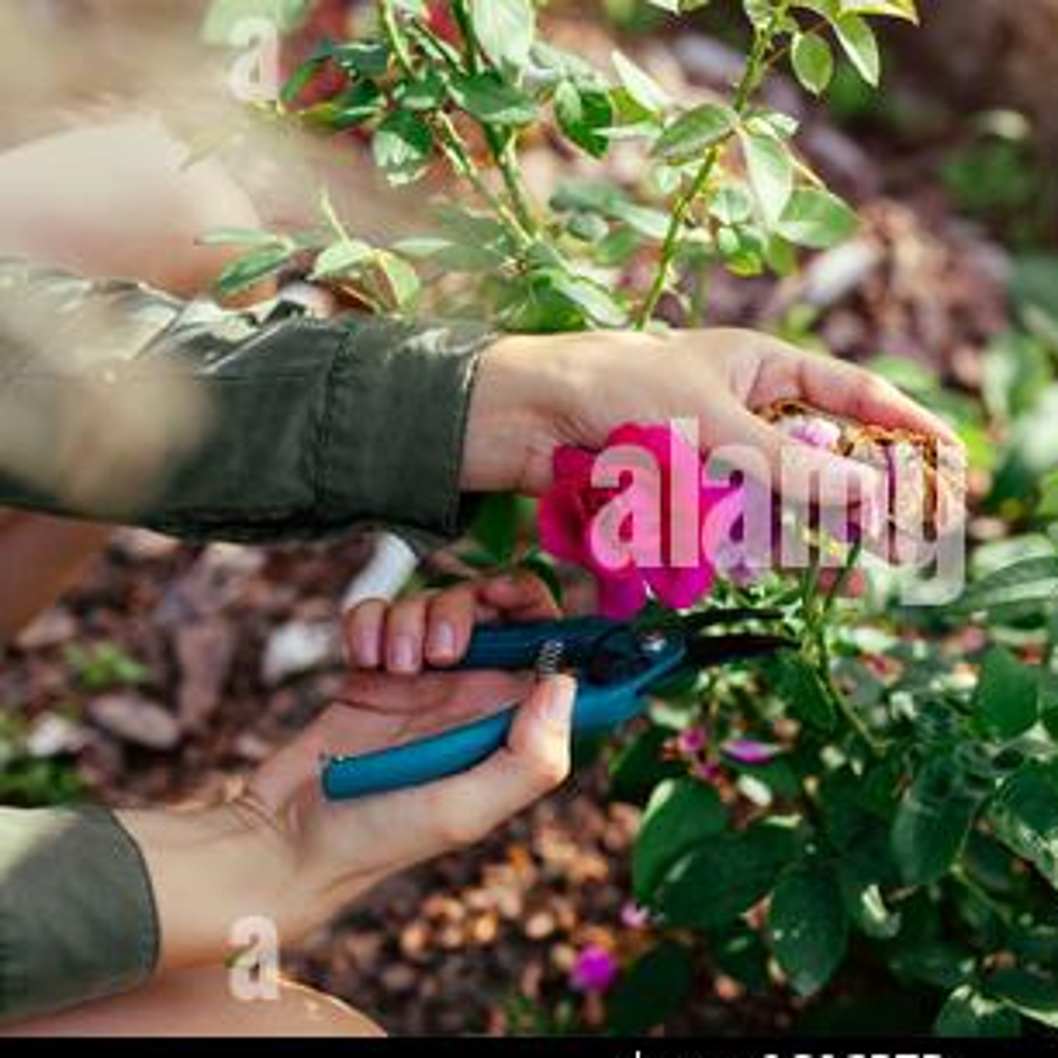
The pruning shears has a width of 45 mm.
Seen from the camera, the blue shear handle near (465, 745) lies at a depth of 1040 mm.
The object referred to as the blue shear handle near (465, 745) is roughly 125 mm long.
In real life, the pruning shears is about 191 mm long.
